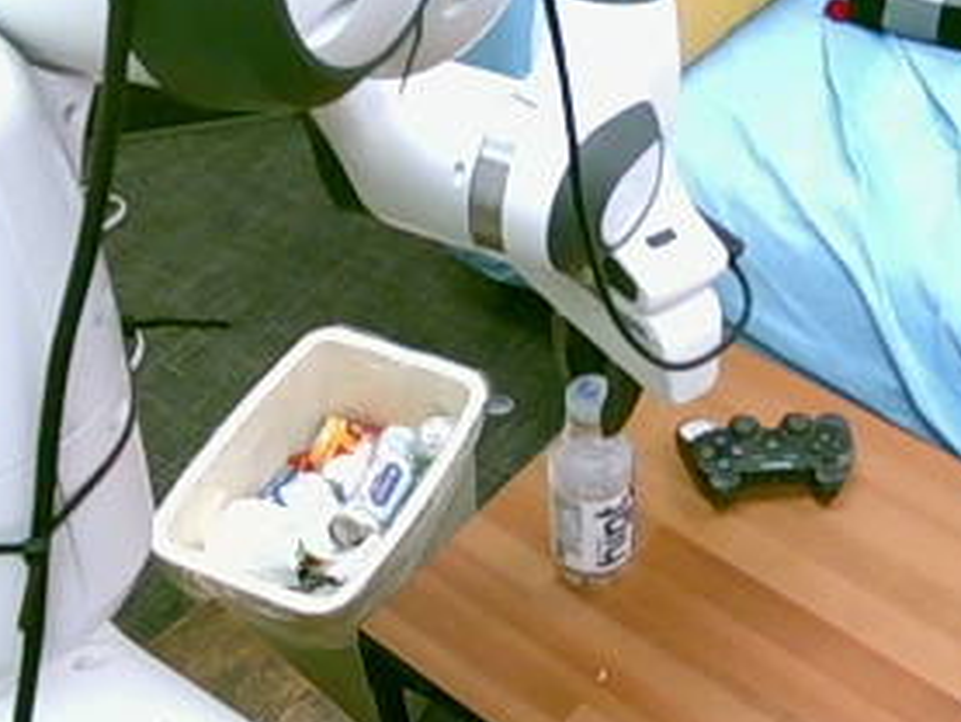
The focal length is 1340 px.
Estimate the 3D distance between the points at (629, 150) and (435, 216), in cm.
11.0
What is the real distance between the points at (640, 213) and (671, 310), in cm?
8.7
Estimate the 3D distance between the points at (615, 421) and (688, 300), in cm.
15.1
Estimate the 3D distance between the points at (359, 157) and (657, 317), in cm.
20.5
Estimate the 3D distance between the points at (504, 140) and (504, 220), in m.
0.04
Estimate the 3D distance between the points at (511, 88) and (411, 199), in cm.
8.0
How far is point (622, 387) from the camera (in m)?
0.91
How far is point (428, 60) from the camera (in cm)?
52.1
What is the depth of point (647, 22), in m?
0.72
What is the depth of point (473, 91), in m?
0.71
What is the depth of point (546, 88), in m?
0.70
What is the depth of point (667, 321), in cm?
80.8
